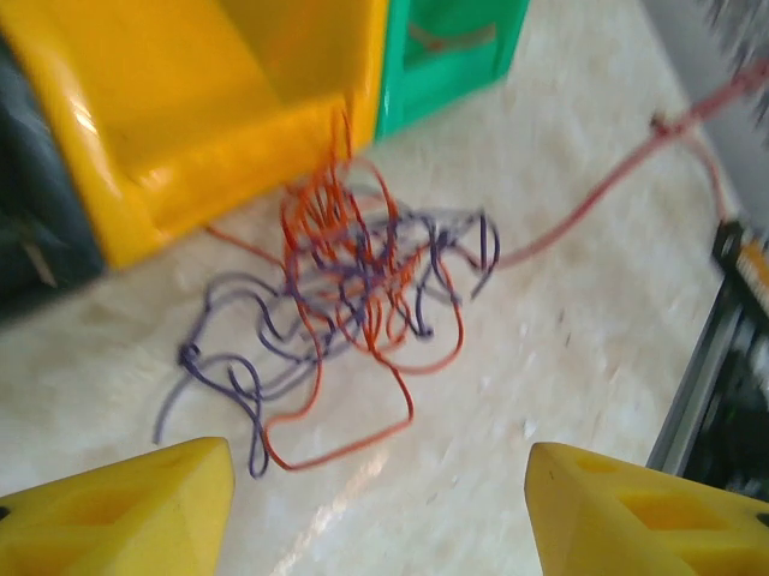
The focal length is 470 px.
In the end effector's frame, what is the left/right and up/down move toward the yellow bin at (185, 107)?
It's 0.081 m left and 0.055 m up.
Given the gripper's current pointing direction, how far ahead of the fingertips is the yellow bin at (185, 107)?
0.138 m more.
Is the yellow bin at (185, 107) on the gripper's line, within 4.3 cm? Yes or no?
No
